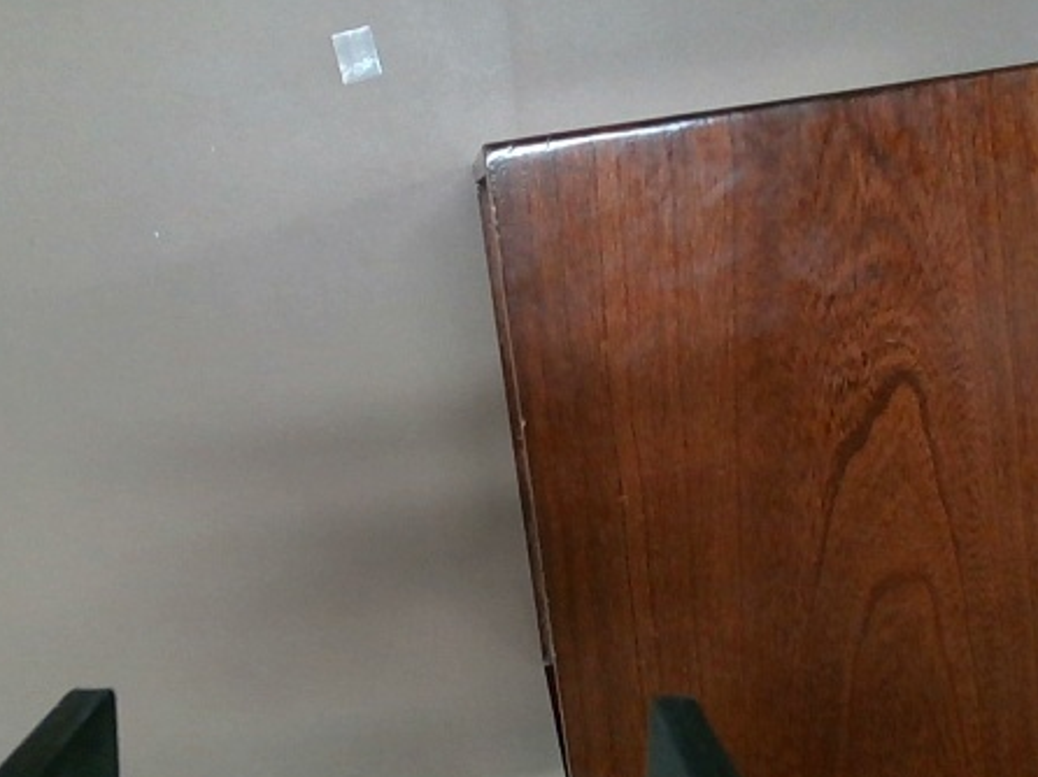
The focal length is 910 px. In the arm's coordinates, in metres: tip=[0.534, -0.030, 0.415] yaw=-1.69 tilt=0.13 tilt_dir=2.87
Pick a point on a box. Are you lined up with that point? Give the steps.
Box: pixel (829, 482)
Going straight down, the gripper lands at: (438, 333)
Offset right in the picture ≈ 0.168 m
Offset up in the picture ≈ -0.030 m
Picture right, in the arm's axes = (cos(yaw), sin(yaw)) = (cos(-1.69), sin(-1.69)) = (-0.119, -0.993)
Picture up, in the arm's axes = (-sin(yaw), cos(yaw)) = (0.993, -0.119)
Move = offset right × picture right + offset up × picture up = 0.168 × (-0.119, -0.993) + (-0.030) × (0.993, -0.119) = (-0.050, -0.163) m
Target = tip + move = (0.534, -0.030) + (-0.050, -0.163) = (0.484, -0.193) m
Length of the move = √((-0.050)² + (-0.163)²) = 0.170 m
Lined up (within 0.02 m)? 0.170 ≥ 0.02, so no
